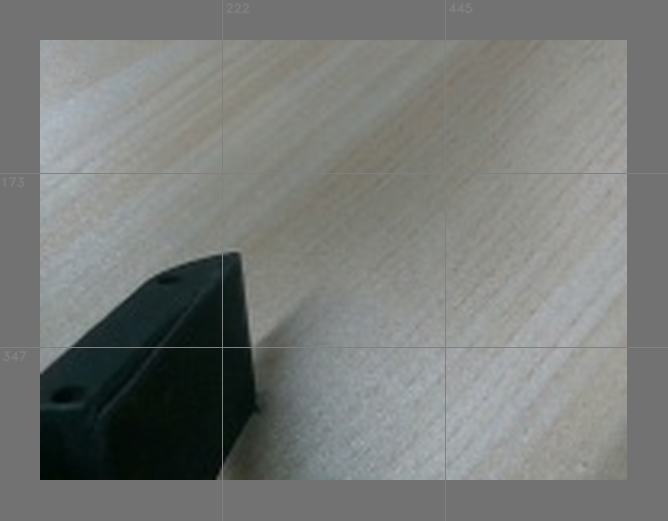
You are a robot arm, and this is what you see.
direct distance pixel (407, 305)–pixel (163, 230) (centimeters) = 4.4
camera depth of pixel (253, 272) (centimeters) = 11.8
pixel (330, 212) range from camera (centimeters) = 12.1
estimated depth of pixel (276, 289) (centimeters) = 11.6
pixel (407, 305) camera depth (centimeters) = 11.1
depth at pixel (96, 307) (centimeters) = 12.0
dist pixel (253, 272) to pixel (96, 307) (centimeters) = 2.5
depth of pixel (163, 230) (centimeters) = 12.5
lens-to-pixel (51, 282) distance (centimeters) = 12.3
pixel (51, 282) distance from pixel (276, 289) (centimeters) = 3.7
